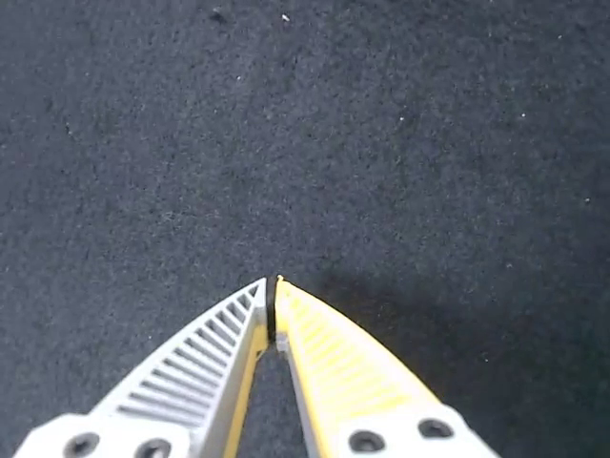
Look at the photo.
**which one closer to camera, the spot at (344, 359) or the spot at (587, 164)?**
Going with the spot at (344, 359).

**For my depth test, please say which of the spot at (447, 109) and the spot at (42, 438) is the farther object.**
The more distant is the spot at (447, 109).

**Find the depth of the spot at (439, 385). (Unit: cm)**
Depth: 13.6 centimeters.

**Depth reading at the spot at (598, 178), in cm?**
That's 13.9 centimeters.

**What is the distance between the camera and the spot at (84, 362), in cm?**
I'd estimate 15.4 centimeters.

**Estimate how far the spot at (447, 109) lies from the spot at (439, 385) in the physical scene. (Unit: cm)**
Roughly 9.1 centimeters.

